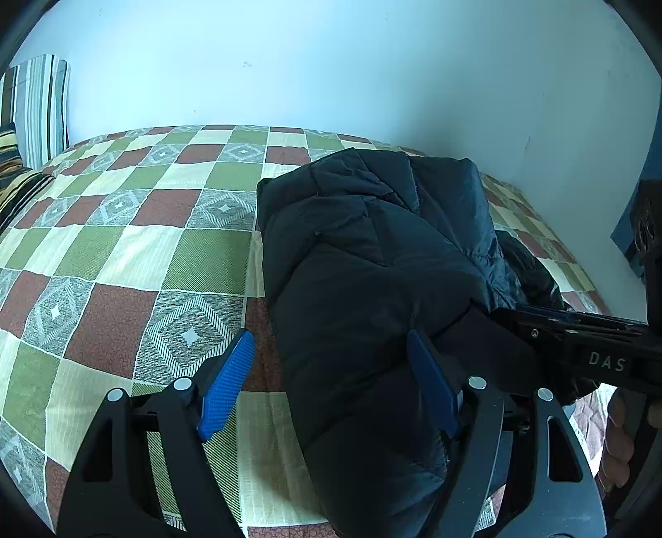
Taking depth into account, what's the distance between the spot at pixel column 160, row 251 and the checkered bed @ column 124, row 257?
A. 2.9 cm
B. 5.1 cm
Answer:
B. 5.1 cm
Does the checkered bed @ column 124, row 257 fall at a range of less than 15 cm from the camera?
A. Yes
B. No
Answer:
B. No
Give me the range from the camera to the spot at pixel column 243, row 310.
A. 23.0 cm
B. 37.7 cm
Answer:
A. 23.0 cm
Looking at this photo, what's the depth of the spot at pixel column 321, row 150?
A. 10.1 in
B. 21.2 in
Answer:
B. 21.2 in
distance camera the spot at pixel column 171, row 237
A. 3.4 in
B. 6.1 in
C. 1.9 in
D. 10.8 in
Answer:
D. 10.8 in
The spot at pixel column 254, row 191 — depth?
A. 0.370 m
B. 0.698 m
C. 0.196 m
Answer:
A. 0.370 m
